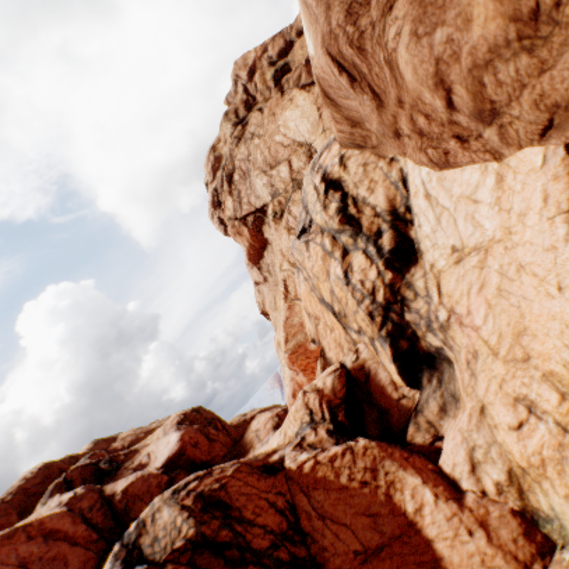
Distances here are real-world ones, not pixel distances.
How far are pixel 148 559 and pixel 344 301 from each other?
8.56m

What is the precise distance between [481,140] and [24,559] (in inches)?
1848

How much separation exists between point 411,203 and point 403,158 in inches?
57.2

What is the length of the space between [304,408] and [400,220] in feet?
21.0

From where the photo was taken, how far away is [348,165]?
14.8m

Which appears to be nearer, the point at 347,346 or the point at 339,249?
the point at 339,249

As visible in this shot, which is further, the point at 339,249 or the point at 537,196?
the point at 339,249

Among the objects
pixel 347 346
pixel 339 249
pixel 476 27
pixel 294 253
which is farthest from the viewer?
pixel 294 253

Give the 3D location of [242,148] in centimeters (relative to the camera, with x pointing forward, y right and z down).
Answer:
(3382, -307, -1042)

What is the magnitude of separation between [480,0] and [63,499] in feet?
179

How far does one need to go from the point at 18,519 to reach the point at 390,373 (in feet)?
181

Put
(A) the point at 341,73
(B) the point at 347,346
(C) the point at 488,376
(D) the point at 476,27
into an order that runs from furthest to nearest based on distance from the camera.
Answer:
(B) the point at 347,346 > (A) the point at 341,73 > (C) the point at 488,376 > (D) the point at 476,27

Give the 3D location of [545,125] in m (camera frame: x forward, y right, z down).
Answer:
(8.07, 5.02, -3.06)

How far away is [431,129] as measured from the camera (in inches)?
417

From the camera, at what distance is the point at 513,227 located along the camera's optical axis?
9240 mm

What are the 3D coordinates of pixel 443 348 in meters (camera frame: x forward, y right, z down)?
(11.69, 4.26, 1.67)

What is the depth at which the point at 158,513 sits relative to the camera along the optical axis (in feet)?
35.1

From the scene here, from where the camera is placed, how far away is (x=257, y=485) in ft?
36.5

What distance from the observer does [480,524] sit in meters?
8.26

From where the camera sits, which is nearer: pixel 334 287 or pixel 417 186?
pixel 417 186

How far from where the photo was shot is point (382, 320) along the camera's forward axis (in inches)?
509

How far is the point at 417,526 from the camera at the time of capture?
901cm

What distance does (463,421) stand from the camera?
1002cm
